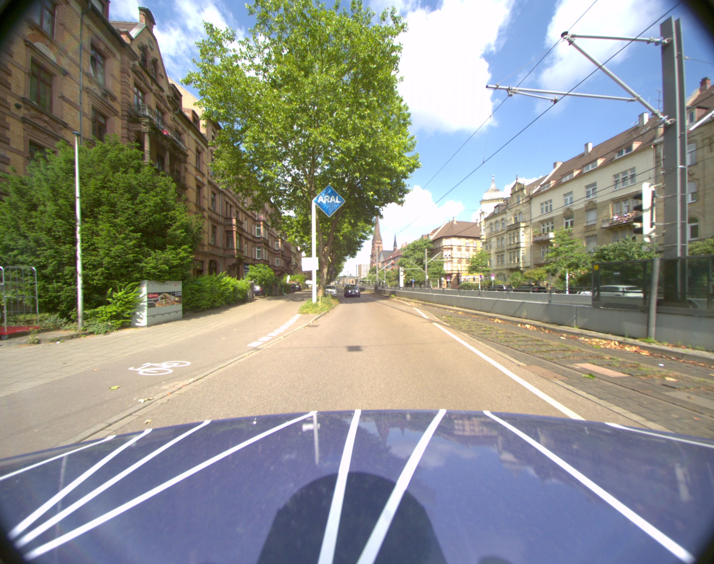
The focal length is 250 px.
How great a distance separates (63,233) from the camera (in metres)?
6.81

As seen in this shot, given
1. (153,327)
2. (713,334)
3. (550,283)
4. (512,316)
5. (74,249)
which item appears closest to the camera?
(713,334)

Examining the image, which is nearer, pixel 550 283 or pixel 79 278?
pixel 79 278

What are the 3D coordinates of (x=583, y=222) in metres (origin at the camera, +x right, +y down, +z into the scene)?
(30.48, -8.43, 33.89)

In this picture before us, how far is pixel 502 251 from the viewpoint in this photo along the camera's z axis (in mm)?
49559

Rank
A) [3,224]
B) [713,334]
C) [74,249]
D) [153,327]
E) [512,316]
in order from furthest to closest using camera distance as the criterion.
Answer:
1. [512,316]
2. [153,327]
3. [74,249]
4. [3,224]
5. [713,334]

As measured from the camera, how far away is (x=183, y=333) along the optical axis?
8.38 m

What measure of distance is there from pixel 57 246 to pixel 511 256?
54.2m

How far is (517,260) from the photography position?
44777 millimetres

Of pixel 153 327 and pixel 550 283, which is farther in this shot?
pixel 550 283

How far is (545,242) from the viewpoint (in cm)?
3986

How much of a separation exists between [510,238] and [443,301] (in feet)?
129

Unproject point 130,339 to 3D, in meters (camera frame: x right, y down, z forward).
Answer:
(-6.72, 1.60, 7.40)

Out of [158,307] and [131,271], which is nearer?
[131,271]

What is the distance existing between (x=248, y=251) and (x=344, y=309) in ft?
90.9

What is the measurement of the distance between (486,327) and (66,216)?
13.5 m

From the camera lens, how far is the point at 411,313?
14.2 meters

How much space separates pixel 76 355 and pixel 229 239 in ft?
94.2

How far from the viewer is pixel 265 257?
43754mm

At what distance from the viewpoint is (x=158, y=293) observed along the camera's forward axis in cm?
894

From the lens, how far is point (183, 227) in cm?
1016

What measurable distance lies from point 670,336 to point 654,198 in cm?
301

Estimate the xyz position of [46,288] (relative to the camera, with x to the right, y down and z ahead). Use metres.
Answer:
(-8.80, 0.11, 7.07)
